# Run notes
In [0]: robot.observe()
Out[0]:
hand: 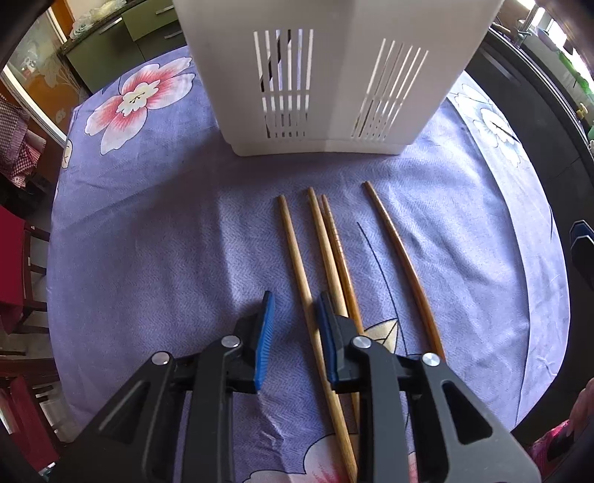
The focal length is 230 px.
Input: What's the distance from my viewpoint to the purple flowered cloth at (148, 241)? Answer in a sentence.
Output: The purple flowered cloth at (148, 241) has a depth from the camera of 0.136 m.
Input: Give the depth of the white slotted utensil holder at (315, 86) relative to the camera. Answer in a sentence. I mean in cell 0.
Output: The white slotted utensil holder at (315, 86) lies at roughly 0.091 m from the camera.
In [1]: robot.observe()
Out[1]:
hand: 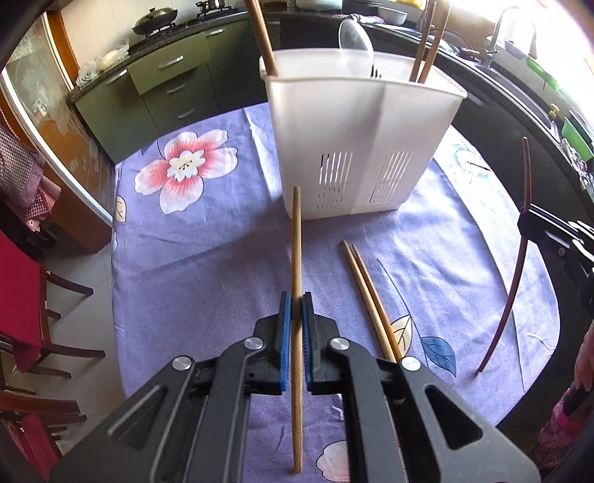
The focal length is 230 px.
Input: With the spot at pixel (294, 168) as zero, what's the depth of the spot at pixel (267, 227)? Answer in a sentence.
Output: The camera's distance to the spot at pixel (267, 227) is greater than its distance to the spot at pixel (294, 168) by 0.074 m.
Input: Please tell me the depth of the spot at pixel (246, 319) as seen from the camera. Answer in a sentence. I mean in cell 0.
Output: The camera sees the spot at pixel (246, 319) at a depth of 0.097 m.
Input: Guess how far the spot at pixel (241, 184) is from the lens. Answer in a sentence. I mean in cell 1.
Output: The depth at the spot at pixel (241, 184) is 0.265 m.
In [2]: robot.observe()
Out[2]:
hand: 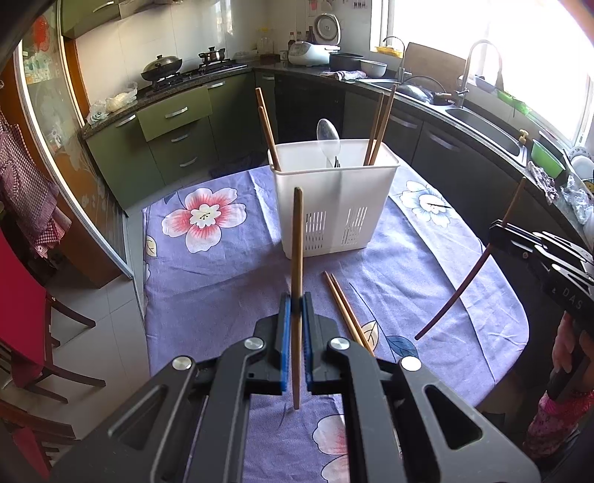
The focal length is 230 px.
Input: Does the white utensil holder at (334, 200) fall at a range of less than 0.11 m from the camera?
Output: no
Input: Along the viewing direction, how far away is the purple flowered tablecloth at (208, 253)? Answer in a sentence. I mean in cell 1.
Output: The estimated depth of the purple flowered tablecloth at (208, 253) from the camera is 0.227 m.
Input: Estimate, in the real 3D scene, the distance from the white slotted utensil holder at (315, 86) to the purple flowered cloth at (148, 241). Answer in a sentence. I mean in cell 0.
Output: The direct distance between the white slotted utensil holder at (315, 86) and the purple flowered cloth at (148, 241) works out to 0.142 m.
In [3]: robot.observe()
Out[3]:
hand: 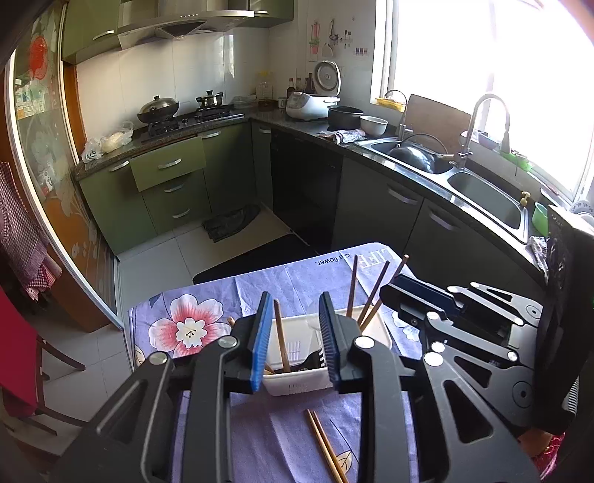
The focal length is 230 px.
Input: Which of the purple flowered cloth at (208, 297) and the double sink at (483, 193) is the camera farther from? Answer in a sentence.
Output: Between the purple flowered cloth at (208, 297) and the double sink at (483, 193), the object deeper in the scene is the double sink.
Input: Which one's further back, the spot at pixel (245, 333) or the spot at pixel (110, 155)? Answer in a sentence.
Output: Between the spot at pixel (245, 333) and the spot at pixel (110, 155), the more distant from the lens is the spot at pixel (110, 155).
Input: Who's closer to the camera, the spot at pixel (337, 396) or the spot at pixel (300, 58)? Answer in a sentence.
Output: In the comparison between the spot at pixel (337, 396) and the spot at pixel (300, 58), the closer to the camera is the spot at pixel (337, 396).
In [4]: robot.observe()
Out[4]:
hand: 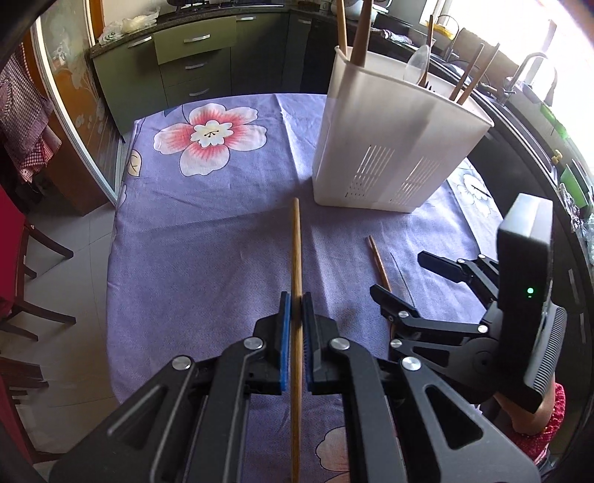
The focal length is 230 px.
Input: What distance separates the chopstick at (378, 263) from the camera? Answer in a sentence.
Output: The distance from the camera to the chopstick at (378, 263) is 0.223 m.
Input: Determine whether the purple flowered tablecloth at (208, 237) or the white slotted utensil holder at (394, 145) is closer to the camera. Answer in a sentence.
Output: Comparing the purple flowered tablecloth at (208, 237) with the white slotted utensil holder at (394, 145), the nearer to the camera is the white slotted utensil holder.
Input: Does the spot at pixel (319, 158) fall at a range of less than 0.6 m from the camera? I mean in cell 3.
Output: no
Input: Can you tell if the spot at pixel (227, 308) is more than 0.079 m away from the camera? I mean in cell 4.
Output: yes
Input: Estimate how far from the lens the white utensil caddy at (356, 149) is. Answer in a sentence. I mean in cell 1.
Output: The white utensil caddy at (356, 149) appears at a camera distance of 0.150 m.
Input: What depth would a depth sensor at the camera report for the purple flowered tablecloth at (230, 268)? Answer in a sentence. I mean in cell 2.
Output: The depth of the purple flowered tablecloth at (230, 268) is 0.332 m.
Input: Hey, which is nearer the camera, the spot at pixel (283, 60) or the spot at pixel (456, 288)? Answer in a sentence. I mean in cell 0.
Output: Comparing the spot at pixel (283, 60) and the spot at pixel (456, 288), the smaller distance from the camera belongs to the spot at pixel (283, 60).
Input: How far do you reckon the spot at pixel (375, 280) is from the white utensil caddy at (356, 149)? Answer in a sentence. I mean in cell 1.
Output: The real-world distance between the spot at pixel (375, 280) and the white utensil caddy at (356, 149) is approximately 0.123 m.
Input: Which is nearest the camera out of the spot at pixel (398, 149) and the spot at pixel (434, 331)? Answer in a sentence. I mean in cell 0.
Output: Looking at the spot at pixel (398, 149) and the spot at pixel (434, 331), what sits nearer the lens is the spot at pixel (434, 331).
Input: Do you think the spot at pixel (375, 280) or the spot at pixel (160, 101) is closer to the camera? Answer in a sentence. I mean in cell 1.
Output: From the camera's viewpoint, the closer of the spot at pixel (375, 280) and the spot at pixel (160, 101) is the spot at pixel (375, 280).
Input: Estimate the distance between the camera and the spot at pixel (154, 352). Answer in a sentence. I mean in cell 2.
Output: Measured from the camera, the spot at pixel (154, 352) is 0.245 m away.
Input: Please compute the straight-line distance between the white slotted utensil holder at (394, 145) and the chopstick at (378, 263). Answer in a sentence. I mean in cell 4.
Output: The distance from the white slotted utensil holder at (394, 145) to the chopstick at (378, 263) is 0.118 m.
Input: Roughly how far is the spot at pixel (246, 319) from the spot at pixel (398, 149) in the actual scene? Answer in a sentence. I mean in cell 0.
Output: The distance of the spot at pixel (246, 319) from the spot at pixel (398, 149) is about 0.150 m.
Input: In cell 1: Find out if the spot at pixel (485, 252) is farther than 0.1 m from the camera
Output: yes
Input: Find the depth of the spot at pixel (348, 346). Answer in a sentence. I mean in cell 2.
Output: As far as I can tell, the spot at pixel (348, 346) is 0.078 m from the camera.
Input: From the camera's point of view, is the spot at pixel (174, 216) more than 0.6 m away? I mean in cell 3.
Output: yes
